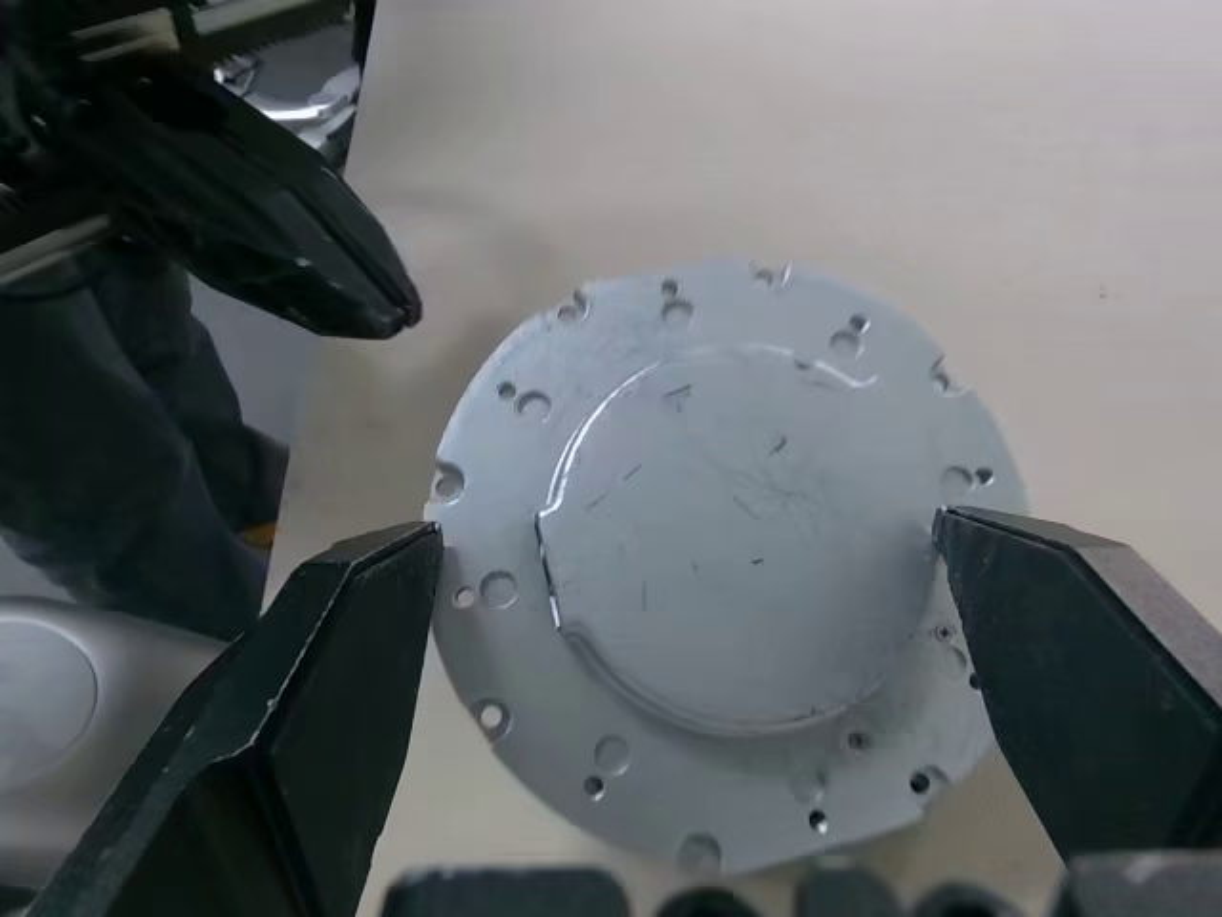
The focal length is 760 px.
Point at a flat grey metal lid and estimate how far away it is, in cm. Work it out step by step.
Position in the image: (716, 556)
Endpoints: (678, 864), (758, 266)
Span in pixels = sqrt((758 - 678)**2 + (864 - 266)**2) = 603 px
Actual span ~ 8.0 cm
Depth = focal length * actual span / span in pixels = 760 * 8.0 / 603 = 10.1 cm
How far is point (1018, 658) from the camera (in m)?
0.081
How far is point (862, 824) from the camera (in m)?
0.091
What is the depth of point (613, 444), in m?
0.101
